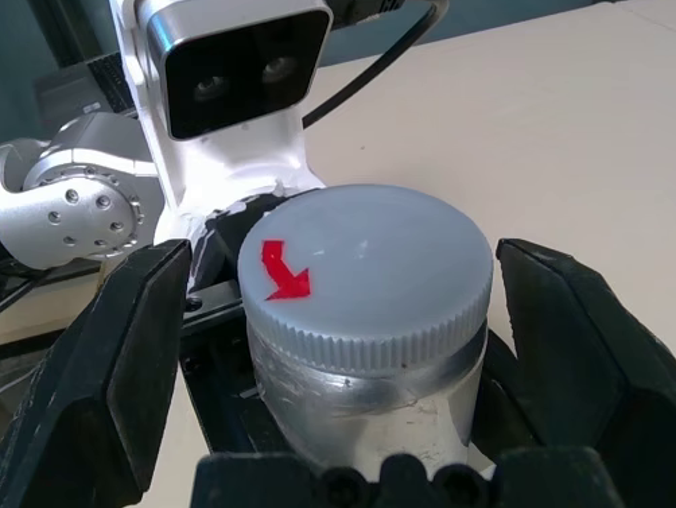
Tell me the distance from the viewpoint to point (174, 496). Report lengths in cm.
About 26 centimetres.
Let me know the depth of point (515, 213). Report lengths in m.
About 0.40 metres.
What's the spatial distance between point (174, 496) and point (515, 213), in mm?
About 293 millimetres.
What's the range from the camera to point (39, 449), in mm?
About 67 millimetres.
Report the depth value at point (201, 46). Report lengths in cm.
About 12 centimetres.
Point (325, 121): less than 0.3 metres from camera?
No.
